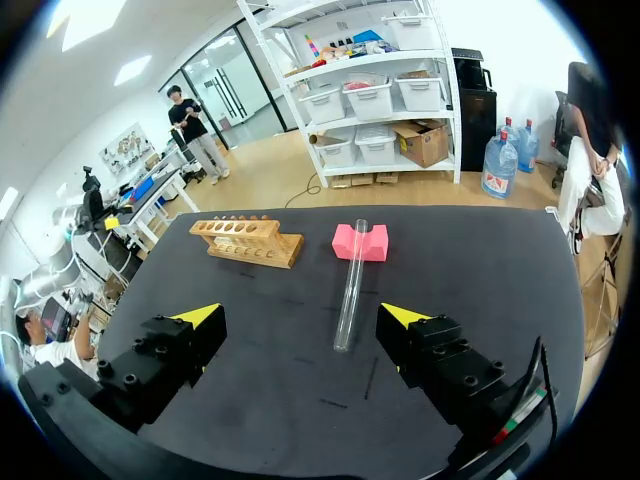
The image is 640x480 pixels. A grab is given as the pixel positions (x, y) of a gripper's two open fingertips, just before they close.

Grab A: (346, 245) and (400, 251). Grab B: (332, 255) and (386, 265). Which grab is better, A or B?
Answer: B

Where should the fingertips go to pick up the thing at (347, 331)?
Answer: [[332, 257], [387, 263]]

